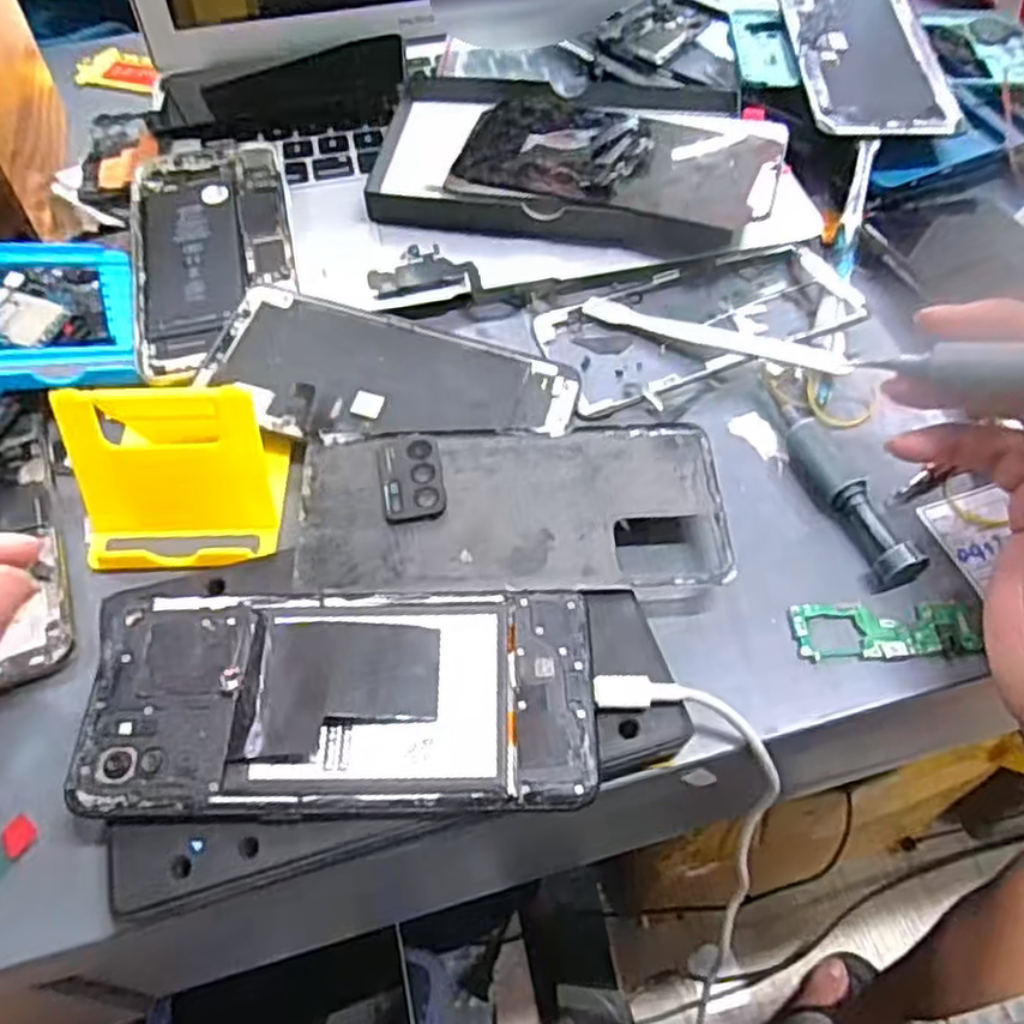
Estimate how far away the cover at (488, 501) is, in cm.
31.0
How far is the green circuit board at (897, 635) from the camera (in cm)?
29.7
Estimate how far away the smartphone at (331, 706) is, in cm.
26.7
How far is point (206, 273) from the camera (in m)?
0.40
